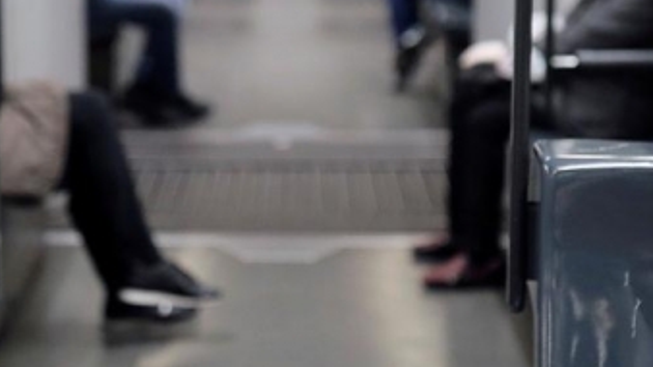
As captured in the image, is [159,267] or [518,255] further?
[159,267]

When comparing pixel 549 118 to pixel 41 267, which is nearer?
pixel 549 118

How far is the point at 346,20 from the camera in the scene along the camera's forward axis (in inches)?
531

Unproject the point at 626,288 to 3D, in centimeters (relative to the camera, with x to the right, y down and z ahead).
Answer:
(42, 15, 307)

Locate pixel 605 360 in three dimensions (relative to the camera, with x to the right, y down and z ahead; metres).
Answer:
(0.39, 0.25, 3.07)

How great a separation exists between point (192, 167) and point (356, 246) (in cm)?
160

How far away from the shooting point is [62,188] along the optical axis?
5.80 m

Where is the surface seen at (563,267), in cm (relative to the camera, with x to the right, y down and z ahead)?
(33, 12, 306)

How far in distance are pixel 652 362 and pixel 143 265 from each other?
2.97 m

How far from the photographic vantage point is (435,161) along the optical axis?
27.9ft

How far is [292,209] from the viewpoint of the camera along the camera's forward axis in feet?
24.7

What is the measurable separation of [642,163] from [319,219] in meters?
4.34

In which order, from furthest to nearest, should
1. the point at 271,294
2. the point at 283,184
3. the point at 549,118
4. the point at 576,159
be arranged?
1. the point at 283,184
2. the point at 271,294
3. the point at 549,118
4. the point at 576,159

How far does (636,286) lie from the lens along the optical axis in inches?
121

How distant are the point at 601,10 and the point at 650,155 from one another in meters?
2.81

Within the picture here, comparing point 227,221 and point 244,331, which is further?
point 227,221

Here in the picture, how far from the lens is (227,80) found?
35.6ft

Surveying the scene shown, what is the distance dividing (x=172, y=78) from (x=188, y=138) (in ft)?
1.80

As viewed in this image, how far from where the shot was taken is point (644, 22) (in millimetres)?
5784

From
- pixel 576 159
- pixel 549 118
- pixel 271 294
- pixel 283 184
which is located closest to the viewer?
pixel 576 159

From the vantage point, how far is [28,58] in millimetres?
6685

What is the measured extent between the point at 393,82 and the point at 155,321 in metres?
4.99

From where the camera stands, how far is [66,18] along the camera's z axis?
7430 mm
